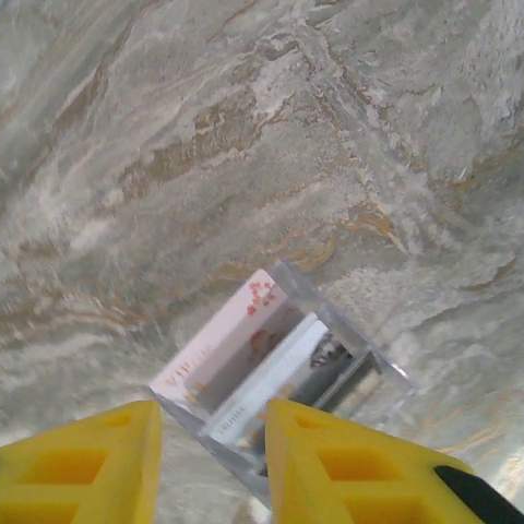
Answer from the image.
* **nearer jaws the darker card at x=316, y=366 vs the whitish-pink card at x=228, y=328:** the whitish-pink card
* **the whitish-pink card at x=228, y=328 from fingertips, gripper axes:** right by 0.9 cm, then down by 5.8 cm, then forward by 12.2 cm
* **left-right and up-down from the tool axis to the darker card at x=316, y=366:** right by 5.9 cm, then down by 8.4 cm
